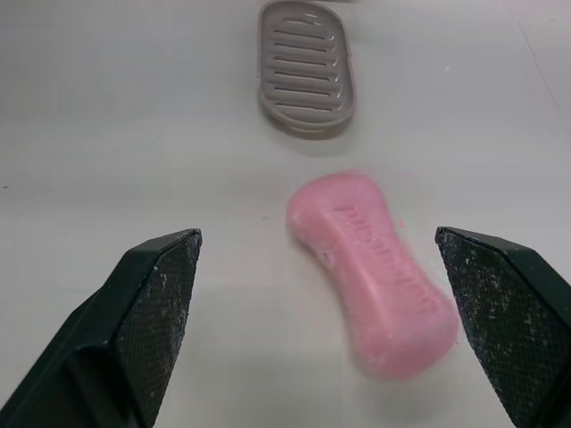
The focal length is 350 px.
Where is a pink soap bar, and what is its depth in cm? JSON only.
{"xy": [401, 318], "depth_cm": 13.3}
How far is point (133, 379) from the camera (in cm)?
6.0
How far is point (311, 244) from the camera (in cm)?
15.9
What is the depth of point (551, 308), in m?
0.06
